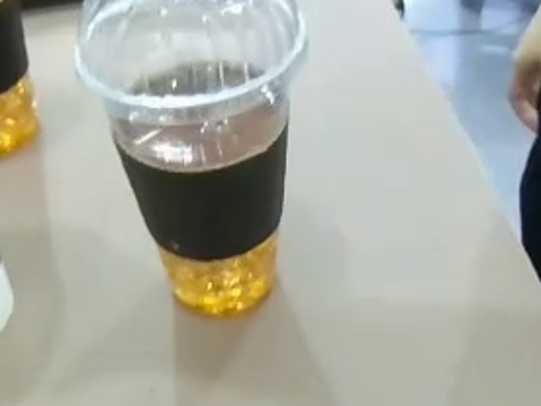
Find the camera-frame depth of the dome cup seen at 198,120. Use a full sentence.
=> In this image, the depth of the dome cup seen at 198,120 is roughly 249 mm.
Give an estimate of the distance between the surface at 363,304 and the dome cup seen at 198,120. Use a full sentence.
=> The vector from the surface at 363,304 to the dome cup seen at 198,120 has a length of 153 mm.
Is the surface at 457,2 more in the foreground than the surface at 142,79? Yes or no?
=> No.
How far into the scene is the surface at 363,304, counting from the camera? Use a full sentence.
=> Along the camera's viewing axis, the surface at 363,304 is 357 mm out.
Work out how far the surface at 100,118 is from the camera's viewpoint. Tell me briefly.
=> The camera depth at the surface at 100,118 is 484 mm.
